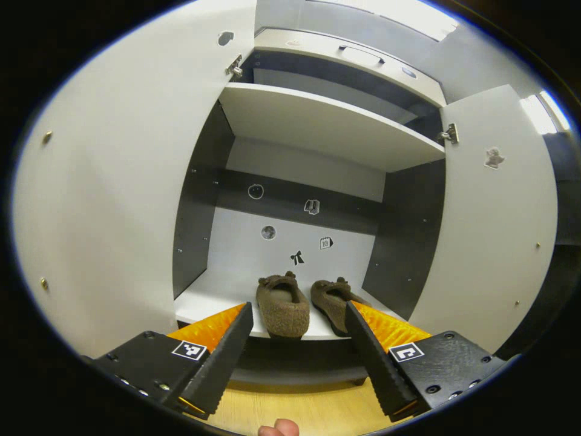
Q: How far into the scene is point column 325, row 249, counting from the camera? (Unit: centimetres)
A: I'd say 55.8 centimetres.
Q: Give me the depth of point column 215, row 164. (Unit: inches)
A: Somewhere near 16.1 inches.
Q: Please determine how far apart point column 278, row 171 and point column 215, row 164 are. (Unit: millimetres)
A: Roughly 179 millimetres.
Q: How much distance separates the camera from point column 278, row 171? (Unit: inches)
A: It's roughly 20.4 inches from the lens.
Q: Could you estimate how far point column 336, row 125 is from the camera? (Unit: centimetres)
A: That's 34.0 centimetres.
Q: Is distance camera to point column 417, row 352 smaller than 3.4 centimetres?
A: no
